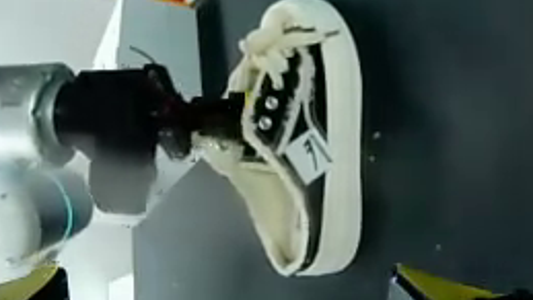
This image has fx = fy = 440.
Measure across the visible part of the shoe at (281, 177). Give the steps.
Physical span ≈ 23.4 cm
Endpoints: (281, 1), (281, 274)
Span in pixels = 274 − 1 = 273 px
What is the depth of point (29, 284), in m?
0.09
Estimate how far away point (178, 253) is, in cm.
67.0
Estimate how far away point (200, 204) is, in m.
0.62
